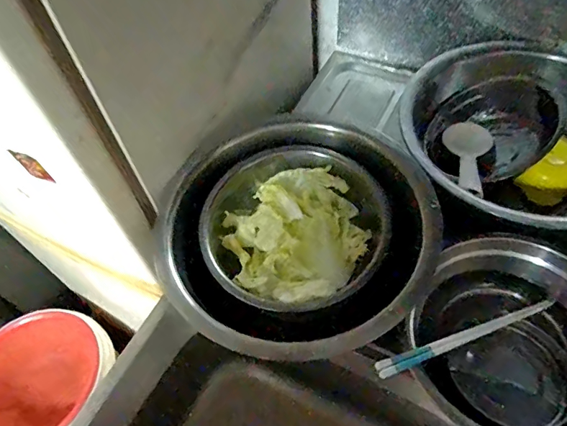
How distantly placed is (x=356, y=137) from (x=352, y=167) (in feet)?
0.14

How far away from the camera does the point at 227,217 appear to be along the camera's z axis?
0.59m

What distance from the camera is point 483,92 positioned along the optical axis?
65.0cm

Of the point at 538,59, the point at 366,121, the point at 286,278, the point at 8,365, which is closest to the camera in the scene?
the point at 286,278

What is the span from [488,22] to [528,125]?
0.18 meters

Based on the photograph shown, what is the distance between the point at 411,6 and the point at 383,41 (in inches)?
3.12

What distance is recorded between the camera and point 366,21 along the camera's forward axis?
779 mm

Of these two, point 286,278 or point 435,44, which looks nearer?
point 286,278

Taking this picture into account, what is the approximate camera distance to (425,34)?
741 millimetres

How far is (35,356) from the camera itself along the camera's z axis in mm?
1043

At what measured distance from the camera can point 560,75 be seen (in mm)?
597

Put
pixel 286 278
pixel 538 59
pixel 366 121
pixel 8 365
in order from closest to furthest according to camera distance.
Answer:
1. pixel 286 278
2. pixel 538 59
3. pixel 366 121
4. pixel 8 365

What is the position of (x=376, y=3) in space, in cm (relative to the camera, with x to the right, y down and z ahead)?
(15.9, -35.7, 74.8)

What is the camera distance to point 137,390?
20.88 inches

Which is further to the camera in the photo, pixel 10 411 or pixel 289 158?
pixel 10 411

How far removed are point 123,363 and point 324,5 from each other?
0.68 meters

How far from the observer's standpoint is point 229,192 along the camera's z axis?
1.956 ft

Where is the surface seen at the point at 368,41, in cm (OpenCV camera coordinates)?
(15.7, -31.5, 80.4)

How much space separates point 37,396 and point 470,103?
1.12m

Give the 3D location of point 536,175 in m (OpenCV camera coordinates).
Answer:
(0.359, -0.054, 0.621)

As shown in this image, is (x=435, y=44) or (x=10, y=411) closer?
(x=435, y=44)

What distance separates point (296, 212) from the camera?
0.57 meters

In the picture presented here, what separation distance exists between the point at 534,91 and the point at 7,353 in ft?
3.88
